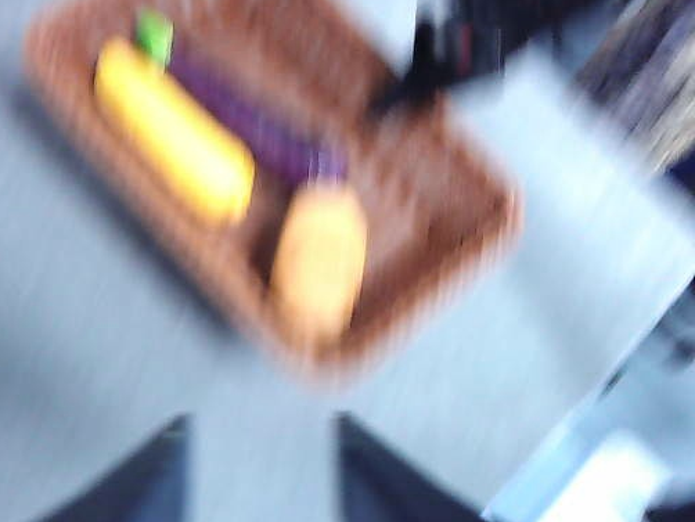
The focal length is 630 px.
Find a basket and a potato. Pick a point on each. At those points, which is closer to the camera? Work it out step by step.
Basket: pixel (420, 183), depth ≈ 55.4 cm
Potato: pixel (319, 256), depth ≈ 46.6 cm
Depths: 46.6 < 55.4
Closer to the camera: potato
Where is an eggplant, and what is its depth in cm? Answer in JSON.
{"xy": [254, 126], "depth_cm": 51.6}
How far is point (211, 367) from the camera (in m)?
0.45
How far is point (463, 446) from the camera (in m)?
0.50
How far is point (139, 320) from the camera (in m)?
0.45
